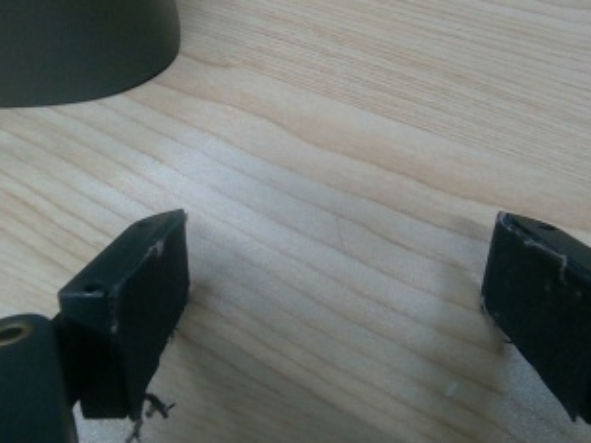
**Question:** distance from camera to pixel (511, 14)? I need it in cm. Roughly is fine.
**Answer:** 20

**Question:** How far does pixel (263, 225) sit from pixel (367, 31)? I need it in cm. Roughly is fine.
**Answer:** 11

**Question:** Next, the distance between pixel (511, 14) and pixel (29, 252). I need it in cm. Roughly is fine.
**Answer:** 23

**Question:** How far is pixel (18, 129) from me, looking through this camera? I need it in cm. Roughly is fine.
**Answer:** 17

